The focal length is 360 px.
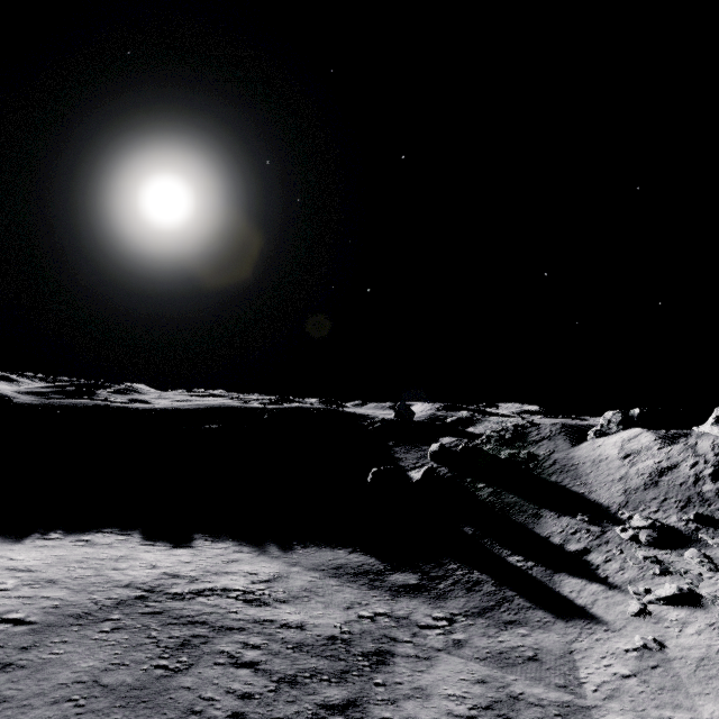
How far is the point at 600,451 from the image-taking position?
33406 millimetres

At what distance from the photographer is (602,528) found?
24.6 meters

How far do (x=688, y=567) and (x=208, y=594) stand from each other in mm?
25409

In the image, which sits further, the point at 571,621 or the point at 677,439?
the point at 677,439

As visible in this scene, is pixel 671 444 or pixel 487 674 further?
pixel 671 444

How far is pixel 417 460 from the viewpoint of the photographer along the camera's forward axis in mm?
40500

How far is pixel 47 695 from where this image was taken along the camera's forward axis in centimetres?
1087

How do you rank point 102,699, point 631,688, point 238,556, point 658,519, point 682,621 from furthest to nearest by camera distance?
1. point 658,519
2. point 238,556
3. point 682,621
4. point 631,688
5. point 102,699

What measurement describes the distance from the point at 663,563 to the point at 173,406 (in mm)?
59281

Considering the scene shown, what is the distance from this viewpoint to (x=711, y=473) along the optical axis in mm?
26078

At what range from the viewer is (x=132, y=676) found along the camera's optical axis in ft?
39.4

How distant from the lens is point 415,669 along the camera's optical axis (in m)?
14.5

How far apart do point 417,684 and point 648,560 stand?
1624 centimetres

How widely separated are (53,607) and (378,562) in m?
16.7

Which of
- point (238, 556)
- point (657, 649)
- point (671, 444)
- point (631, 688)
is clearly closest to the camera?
point (631, 688)

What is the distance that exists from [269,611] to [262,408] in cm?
4409

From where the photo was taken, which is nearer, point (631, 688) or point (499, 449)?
point (631, 688)

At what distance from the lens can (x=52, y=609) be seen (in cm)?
1495

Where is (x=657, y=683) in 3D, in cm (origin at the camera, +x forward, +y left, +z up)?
(1423, -1180, -1283)

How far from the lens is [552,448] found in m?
36.8

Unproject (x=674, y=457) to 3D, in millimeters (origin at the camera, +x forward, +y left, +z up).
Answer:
(28891, -25324, -7900)

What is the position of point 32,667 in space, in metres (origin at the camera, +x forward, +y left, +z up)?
(11.83, 10.77, -10.15)

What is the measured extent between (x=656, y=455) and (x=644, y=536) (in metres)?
10.5
